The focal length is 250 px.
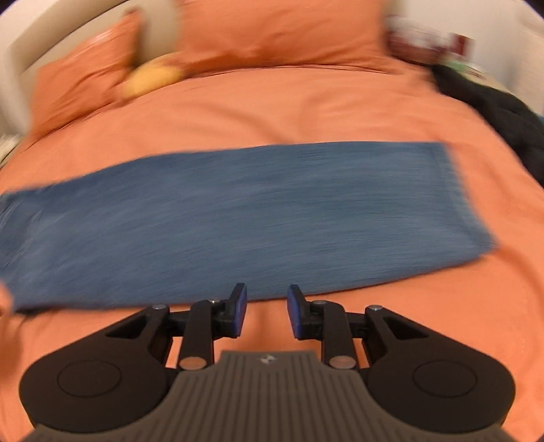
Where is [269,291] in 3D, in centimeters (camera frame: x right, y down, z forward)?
(-0.4, 5.1, 20.9)

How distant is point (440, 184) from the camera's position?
240mm

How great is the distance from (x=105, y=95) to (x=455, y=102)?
0.978m

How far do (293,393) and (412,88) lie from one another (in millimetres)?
598

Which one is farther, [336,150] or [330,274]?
[336,150]

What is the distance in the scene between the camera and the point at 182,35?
23.02 inches

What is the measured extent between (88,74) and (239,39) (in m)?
0.534

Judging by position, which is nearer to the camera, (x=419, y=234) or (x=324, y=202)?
(x=419, y=234)

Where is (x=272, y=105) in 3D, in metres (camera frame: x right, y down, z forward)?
(-0.003, -0.224, 0.412)

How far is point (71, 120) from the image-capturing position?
643mm

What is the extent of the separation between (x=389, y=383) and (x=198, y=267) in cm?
21.2

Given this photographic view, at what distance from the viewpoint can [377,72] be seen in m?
0.500

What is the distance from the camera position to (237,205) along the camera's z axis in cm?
27.4

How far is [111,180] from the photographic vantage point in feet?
1.104

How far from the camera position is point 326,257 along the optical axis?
218 millimetres

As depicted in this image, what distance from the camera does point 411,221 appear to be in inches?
8.74

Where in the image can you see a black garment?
(503, 112)
